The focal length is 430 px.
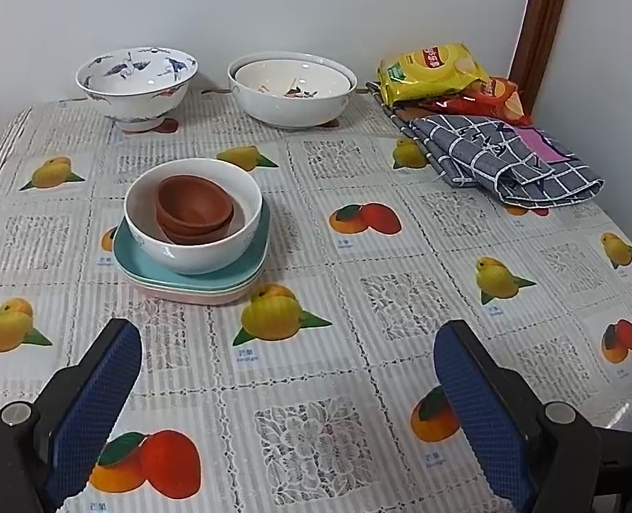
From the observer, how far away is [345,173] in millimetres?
553

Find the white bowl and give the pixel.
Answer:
(192, 223)

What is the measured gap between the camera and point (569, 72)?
2.357 ft

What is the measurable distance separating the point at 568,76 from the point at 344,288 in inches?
27.50

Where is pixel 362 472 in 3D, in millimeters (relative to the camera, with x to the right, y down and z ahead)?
(36, 160, 290)

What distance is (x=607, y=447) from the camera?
0.071 meters

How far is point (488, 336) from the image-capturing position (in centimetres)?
39.2

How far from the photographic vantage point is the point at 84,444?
0.258ft

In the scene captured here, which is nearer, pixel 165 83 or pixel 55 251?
pixel 55 251

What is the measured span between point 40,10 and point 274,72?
0.411 m

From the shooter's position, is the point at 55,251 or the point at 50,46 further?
the point at 50,46

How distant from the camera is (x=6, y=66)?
0.534 metres

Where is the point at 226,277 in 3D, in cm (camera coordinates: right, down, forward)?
(-7.7, 1.9, 37.0)

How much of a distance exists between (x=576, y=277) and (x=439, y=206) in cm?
19.9

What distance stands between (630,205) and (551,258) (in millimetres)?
334

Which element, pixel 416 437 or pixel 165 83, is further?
pixel 165 83

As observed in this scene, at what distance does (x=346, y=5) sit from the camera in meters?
0.651

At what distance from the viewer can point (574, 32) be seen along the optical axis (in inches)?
26.43
